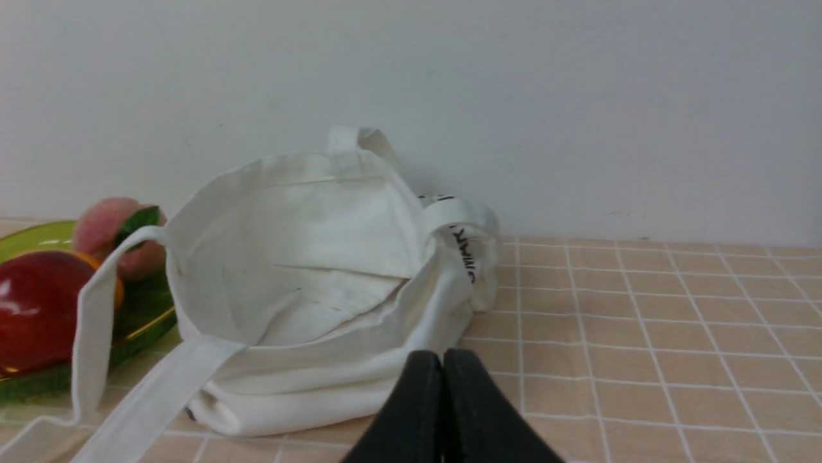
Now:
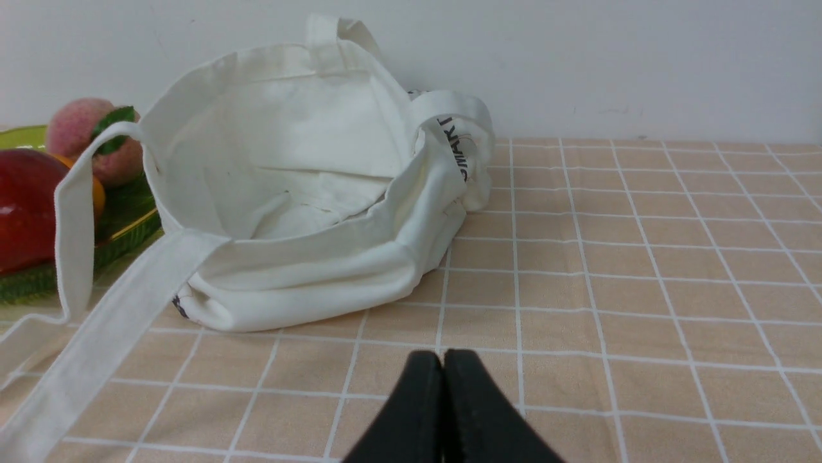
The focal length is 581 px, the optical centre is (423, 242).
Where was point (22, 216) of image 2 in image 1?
[45, 317]
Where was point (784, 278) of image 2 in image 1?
[788, 386]
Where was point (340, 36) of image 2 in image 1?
[360, 146]
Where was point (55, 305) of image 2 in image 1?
[66, 405]
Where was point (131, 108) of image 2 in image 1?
[156, 208]
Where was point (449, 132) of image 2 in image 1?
[459, 235]
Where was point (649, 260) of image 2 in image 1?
[654, 365]
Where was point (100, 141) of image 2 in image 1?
[127, 245]
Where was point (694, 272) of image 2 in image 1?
[699, 379]
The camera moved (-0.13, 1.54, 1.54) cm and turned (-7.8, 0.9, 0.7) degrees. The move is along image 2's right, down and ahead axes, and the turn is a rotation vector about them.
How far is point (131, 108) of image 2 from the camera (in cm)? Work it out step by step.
Same point in image 1: (156, 208)
Lens distortion: small
Without the rotation = (156, 208) rotated by (7.8, -0.9, -0.7) degrees = (139, 130)
Disparity in y = 130 − 108 = 22 px
Pixels from centre = 130 − 242 = -112 px
Depth = (focal length × move down − pixels from centre × move ahead) ÷ disparity = (581 × 1.54 − (-112) × 1.54) ÷ 22 = (894.74 − (-172.48)) ÷ 22 = 1067.22 ÷ 22 = 48.5 cm
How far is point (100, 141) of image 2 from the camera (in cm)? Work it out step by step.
Same point in image 1: (127, 245)
Lens distortion: small
Without the rotation = (127, 245) rotated by (7.8, -0.9, -0.7) degrees = (112, 169)
Disparity in y = 169 − 141 = 28 px
Pixels from centre = 169 − 242 = -73 px
Depth = (focal length × move down − pixels from centre × move ahead) ÷ disparity = (581 × 1.54 − (-73) × 1.54) ÷ 28 = (894.74 − (-112.42)) ÷ 28 = 1007.16 ÷ 28 = 36.0 cm
